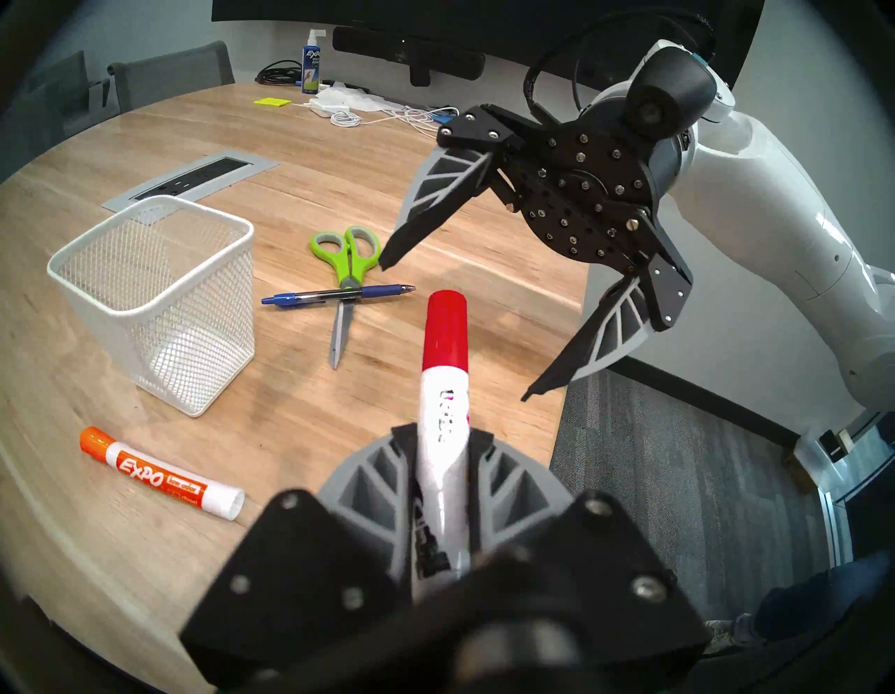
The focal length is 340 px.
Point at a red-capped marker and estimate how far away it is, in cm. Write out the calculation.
Pixel: (444, 388)
Opposite edges: (418, 445), (467, 445)
Size in the image = 467 - 418 = 49 px
Physical size: about 1.5 cm
Distance from the camera = focal length * physical size / size in the image = 340 * 1.5 / 49 = 10.4 cm
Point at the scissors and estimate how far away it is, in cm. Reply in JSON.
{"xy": [346, 271], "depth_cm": 34.3}
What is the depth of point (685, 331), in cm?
125.3
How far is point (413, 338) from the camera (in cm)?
31.2
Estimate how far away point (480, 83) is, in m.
0.947
